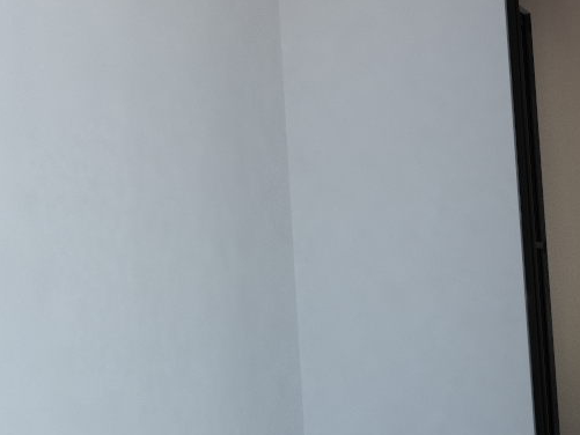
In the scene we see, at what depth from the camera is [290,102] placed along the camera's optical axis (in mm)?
3456

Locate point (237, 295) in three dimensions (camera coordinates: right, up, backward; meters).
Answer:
(-0.15, -0.23, -3.01)

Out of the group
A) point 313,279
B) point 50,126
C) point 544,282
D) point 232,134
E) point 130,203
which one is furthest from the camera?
point 544,282

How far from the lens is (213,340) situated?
9.33 feet

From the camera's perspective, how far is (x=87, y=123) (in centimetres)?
240

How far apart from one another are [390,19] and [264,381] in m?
1.23

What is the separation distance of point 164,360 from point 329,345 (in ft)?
2.83

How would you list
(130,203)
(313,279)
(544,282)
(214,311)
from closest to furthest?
(130,203) → (214,311) → (313,279) → (544,282)

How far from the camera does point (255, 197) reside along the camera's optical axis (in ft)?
10.4

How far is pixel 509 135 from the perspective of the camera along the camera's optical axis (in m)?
3.15

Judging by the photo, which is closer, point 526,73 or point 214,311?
point 214,311

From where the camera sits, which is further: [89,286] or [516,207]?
[516,207]

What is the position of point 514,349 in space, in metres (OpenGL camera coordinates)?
(0.69, -0.41, -3.10)

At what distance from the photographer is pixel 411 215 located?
10.7 feet

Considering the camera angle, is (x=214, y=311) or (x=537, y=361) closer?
(x=214, y=311)

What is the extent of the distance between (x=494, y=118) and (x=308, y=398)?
43.2 inches

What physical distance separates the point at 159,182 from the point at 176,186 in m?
0.09

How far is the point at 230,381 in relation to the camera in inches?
115

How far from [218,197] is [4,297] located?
96 centimetres

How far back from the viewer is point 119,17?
2.57 m

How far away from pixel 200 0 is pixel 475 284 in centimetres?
118

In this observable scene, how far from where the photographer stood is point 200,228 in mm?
2840

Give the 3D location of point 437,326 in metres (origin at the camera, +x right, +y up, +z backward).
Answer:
(0.46, -0.35, -3.20)
